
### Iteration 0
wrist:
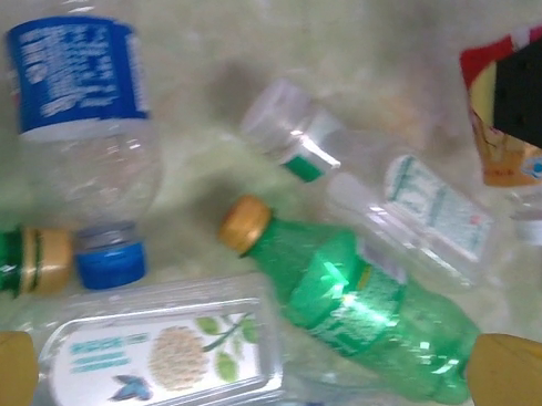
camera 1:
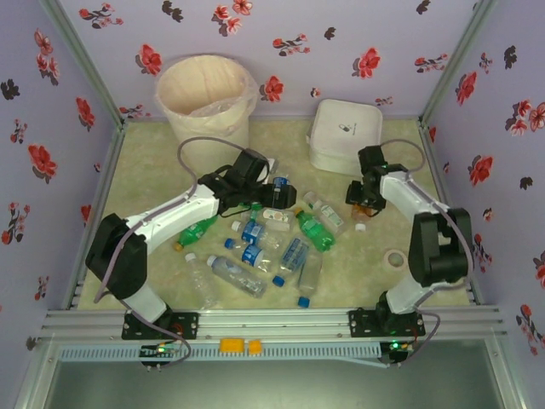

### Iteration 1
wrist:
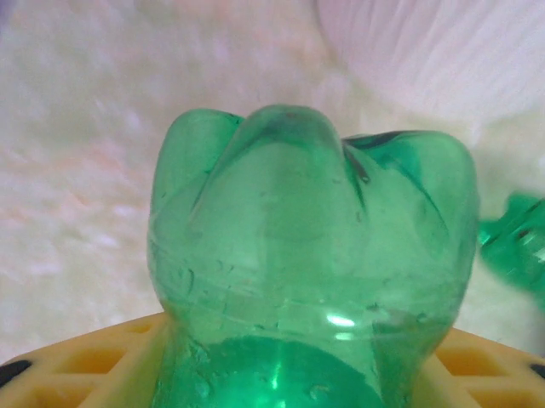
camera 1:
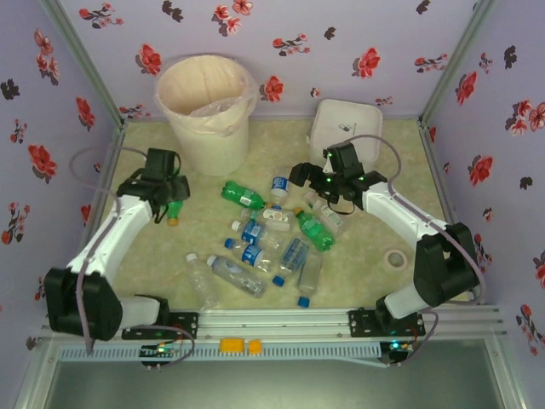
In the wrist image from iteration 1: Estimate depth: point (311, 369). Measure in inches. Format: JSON {"result_in": 2.6}
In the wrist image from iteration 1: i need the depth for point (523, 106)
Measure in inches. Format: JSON {"result_in": 9.0}
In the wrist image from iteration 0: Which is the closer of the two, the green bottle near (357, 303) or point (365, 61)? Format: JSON {"result": "green bottle near (357, 303)"}
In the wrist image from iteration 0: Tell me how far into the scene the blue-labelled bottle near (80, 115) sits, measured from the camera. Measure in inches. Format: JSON {"result_in": 6.5}
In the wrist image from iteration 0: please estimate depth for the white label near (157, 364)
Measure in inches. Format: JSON {"result_in": 6.5}
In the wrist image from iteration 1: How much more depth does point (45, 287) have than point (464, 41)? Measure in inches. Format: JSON {"result_in": 2.8}
